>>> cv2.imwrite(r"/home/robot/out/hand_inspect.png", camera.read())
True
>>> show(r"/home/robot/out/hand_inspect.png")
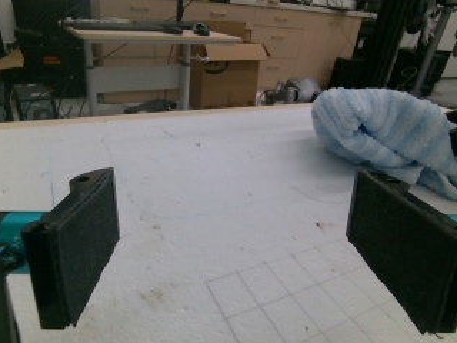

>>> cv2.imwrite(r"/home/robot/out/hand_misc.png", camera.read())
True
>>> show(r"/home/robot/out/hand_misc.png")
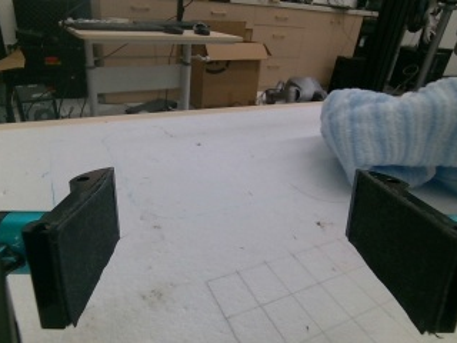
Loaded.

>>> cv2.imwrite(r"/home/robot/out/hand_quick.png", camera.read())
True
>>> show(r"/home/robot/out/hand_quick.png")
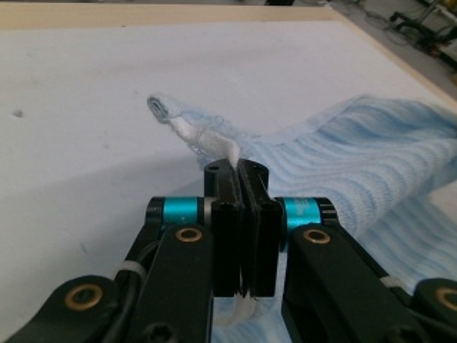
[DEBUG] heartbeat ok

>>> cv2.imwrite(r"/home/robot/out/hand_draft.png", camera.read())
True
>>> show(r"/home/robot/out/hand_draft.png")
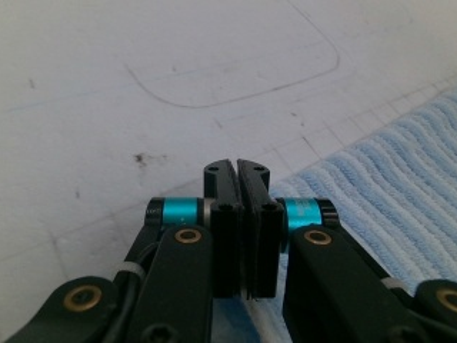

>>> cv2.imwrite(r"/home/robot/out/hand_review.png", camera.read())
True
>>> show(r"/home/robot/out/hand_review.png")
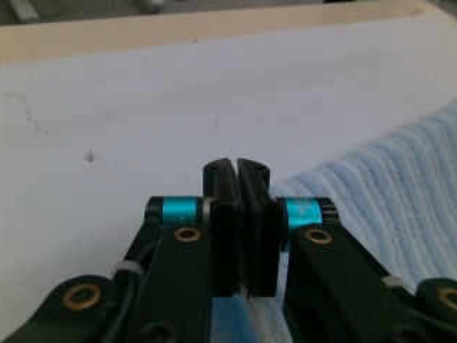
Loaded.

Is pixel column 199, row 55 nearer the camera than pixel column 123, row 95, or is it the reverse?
pixel column 123, row 95
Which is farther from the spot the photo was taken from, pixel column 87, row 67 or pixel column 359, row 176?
pixel column 87, row 67
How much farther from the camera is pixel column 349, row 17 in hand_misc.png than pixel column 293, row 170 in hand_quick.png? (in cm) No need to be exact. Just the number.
287
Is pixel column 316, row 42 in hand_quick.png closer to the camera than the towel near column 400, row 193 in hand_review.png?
No
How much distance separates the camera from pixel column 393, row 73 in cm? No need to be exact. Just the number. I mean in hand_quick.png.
47
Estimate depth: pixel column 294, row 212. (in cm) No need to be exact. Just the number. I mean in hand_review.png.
8
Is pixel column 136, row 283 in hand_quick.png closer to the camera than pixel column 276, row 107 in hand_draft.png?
Yes
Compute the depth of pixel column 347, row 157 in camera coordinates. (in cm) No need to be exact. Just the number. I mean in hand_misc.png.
28
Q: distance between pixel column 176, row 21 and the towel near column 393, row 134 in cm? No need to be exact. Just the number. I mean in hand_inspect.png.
159
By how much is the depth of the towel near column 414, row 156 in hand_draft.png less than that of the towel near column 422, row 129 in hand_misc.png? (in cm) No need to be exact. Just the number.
8
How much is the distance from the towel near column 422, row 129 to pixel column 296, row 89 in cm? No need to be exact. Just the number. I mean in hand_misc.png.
240
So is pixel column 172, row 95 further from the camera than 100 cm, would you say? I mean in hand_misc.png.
Yes
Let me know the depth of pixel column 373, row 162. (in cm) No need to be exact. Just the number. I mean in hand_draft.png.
16
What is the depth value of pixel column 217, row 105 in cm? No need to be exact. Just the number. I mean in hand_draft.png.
15
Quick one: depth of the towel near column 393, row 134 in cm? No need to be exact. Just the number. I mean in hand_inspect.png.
29
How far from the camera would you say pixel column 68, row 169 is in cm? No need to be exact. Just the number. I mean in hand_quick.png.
18
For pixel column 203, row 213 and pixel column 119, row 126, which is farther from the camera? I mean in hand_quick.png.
pixel column 119, row 126
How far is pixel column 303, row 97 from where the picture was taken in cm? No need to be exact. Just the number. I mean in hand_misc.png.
252
